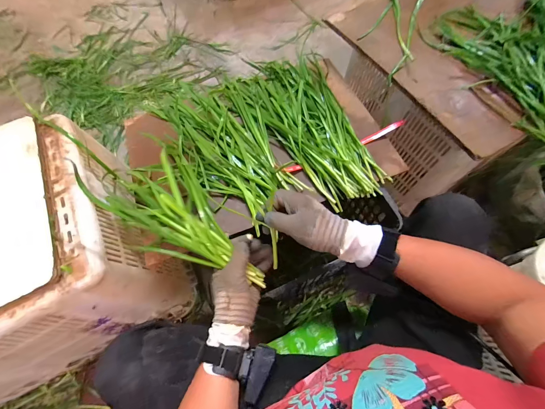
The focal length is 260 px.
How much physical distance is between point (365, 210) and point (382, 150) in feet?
0.47

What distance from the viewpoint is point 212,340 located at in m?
0.36

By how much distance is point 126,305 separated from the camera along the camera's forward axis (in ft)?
1.72

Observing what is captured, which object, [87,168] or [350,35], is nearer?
[87,168]

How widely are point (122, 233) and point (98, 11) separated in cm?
150.5

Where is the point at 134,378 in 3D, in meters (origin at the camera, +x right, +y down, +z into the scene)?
(-0.185, 0.233, 0.352)

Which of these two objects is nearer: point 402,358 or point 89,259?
point 402,358

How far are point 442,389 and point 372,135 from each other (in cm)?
47.7

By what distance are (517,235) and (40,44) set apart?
209.2cm

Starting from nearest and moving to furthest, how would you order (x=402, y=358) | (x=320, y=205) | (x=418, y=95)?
(x=402, y=358), (x=320, y=205), (x=418, y=95)

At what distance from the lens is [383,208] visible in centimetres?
53.0

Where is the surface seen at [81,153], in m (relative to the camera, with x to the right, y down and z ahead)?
(-0.375, -0.101, 0.511)

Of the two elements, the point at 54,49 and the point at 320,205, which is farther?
the point at 54,49

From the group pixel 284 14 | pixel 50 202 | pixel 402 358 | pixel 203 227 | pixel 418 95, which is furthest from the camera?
pixel 284 14

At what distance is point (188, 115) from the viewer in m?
0.61

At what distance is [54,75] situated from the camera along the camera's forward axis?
1.13 metres

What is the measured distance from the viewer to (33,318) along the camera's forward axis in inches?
15.10

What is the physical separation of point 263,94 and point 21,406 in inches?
37.36

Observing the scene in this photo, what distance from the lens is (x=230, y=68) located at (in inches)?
43.53

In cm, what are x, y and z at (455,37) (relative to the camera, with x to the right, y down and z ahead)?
(39.8, -36.3, 56.2)

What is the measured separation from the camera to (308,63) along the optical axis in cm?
67.9

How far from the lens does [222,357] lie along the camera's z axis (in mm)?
346

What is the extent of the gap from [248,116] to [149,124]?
0.24m
